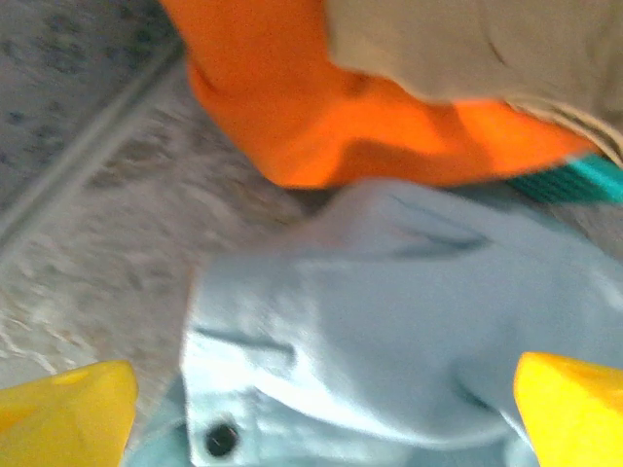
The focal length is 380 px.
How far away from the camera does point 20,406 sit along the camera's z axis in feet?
0.231

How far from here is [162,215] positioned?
28.3 cm

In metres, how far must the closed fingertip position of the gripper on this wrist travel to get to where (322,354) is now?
0.107

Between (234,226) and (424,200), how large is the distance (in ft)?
0.460

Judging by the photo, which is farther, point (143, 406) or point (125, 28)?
point (125, 28)

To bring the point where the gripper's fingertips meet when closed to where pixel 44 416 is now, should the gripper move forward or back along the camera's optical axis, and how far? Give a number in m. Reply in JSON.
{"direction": "back", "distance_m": 0.027}

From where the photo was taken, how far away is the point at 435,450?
0.248 m

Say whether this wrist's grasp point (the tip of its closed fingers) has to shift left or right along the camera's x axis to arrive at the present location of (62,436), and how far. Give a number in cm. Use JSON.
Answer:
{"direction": "left", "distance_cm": 4.8}

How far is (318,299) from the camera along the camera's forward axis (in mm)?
202

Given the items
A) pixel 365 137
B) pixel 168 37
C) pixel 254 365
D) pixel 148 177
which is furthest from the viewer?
pixel 168 37

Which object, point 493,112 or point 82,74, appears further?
point 82,74

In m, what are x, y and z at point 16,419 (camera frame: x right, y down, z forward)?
(-0.056, 0.035, 0.070)

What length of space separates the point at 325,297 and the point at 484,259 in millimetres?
114

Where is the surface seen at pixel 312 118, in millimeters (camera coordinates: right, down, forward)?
(-2, -70, 229)

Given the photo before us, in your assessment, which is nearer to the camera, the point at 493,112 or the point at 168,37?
the point at 493,112

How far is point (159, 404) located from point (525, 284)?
0.830ft

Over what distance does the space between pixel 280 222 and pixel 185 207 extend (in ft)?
0.237

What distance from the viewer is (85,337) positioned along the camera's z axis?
10.13 inches

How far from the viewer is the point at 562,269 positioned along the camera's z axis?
10.26 inches

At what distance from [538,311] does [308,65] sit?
22.2 centimetres

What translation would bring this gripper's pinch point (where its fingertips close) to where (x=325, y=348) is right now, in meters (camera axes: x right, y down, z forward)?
(0.004, 0.024, 0.104)

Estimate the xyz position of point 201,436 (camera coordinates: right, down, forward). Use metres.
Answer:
(-0.068, 0.120, 0.224)

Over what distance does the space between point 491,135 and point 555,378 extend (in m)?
0.174

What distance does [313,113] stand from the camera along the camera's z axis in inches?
8.99

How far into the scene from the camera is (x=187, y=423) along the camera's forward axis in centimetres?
23.2

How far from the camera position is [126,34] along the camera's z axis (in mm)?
310

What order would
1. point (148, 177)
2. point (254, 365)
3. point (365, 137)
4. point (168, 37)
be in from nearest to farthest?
point (254, 365), point (365, 137), point (148, 177), point (168, 37)
